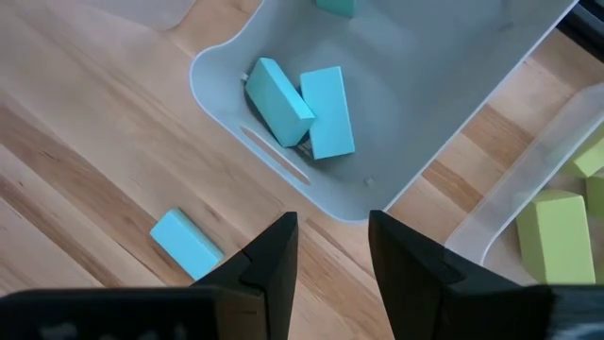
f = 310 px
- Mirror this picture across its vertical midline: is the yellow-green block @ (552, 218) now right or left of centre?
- Left.
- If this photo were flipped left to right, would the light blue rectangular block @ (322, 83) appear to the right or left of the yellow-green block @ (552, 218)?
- Right.
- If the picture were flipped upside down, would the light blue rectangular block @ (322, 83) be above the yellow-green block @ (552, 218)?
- No.
